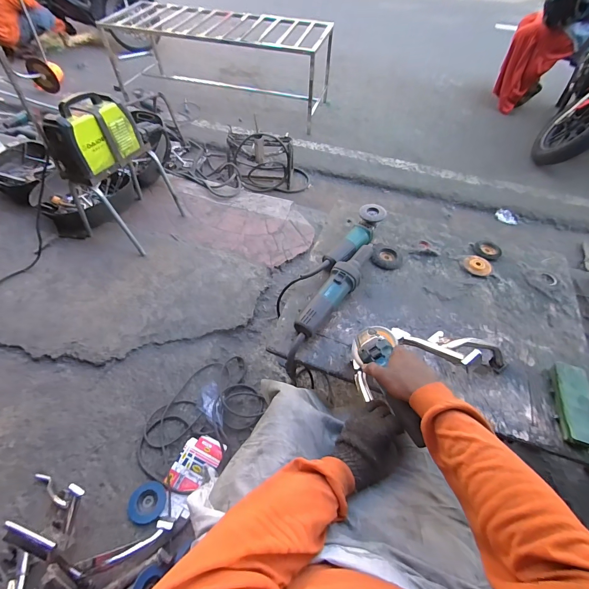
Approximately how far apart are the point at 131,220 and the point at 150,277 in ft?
1.656

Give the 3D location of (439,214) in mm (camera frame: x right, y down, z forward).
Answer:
(870, -482, 1887)

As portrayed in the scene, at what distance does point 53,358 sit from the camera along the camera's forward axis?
3.797ft

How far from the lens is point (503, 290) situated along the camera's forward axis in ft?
2.973

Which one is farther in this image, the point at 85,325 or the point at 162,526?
the point at 85,325

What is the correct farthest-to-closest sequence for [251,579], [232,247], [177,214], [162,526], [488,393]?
1. [177,214]
2. [232,247]
3. [162,526]
4. [488,393]
5. [251,579]

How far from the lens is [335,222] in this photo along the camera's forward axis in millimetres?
1026

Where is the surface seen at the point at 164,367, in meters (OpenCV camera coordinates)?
(-0.480, 0.268, 1.157)

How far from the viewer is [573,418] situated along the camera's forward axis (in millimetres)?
668

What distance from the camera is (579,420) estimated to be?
66.2 cm

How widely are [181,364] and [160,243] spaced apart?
2.073 feet

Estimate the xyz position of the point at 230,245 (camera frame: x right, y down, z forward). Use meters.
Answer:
(-0.304, -0.232, 1.484)

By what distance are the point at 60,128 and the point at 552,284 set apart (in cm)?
163.2

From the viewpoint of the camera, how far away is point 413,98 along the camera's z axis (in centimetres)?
226.0

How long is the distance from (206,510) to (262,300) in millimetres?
874

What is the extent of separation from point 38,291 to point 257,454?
132.5 cm

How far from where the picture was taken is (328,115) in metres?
2.500

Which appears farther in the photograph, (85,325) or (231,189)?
(231,189)

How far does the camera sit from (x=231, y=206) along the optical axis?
64.51 inches

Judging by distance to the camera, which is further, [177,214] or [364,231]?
[177,214]

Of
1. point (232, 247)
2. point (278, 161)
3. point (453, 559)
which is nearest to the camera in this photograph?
point (453, 559)

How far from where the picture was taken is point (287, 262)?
1.448 metres

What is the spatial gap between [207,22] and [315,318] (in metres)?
2.470
